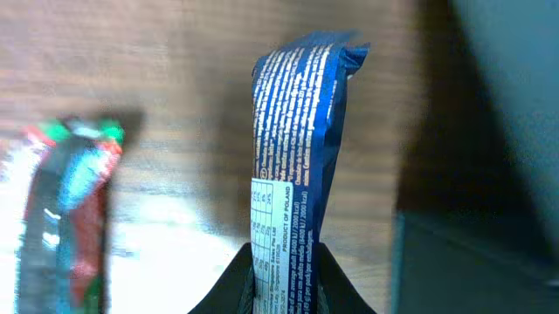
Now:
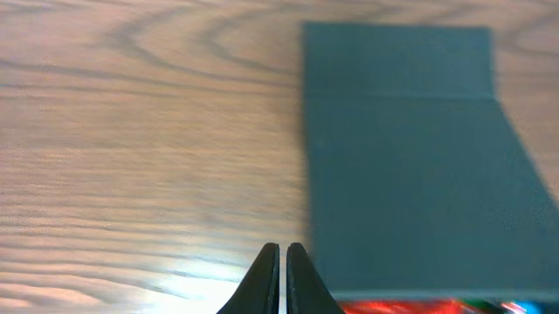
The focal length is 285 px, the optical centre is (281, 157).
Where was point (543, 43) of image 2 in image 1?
out of view
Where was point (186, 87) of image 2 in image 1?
out of view
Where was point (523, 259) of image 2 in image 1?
out of view
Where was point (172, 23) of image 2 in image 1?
out of view
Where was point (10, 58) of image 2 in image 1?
out of view
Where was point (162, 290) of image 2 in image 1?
[138, 254]
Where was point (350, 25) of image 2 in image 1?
out of view
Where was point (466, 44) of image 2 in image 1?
out of view
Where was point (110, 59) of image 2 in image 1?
out of view
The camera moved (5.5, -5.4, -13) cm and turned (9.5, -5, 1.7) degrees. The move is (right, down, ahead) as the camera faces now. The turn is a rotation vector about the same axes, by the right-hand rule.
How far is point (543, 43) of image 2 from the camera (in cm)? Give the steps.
Same point in image 1: out of view, so can't triangulate
Depth by eye: about 29.9 cm
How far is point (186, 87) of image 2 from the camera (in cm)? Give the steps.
Same point in image 1: out of view, so can't triangulate
Depth by eye: about 28.2 cm
